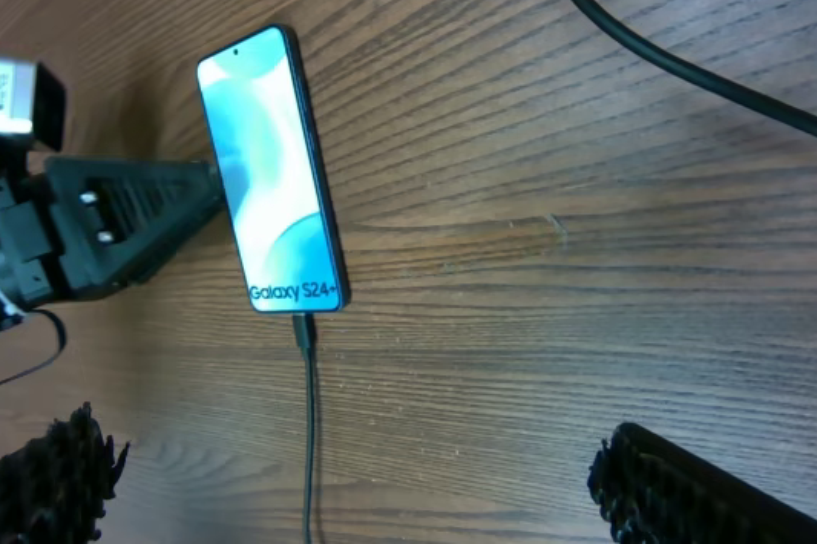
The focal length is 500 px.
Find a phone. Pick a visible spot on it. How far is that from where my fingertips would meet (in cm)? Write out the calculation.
Where the fingertips would meet: at (367, 448), depth ≈ 9.5 cm
Phone: at (252, 75), depth ≈ 27.5 cm
Forward = object depth - fingertip depth = 27.5 - 9.5 = 18.0 cm
Right of the fingertips ≈ -6.4 cm
Down from the fingertips ≈ -14.0 cm
Distance = √(forward² + right² + down²) = √(18.0² + (-6.4)² + (-14.0)²) = 23.7 cm
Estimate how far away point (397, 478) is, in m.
0.303
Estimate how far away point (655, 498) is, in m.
0.080
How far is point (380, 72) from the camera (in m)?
0.243
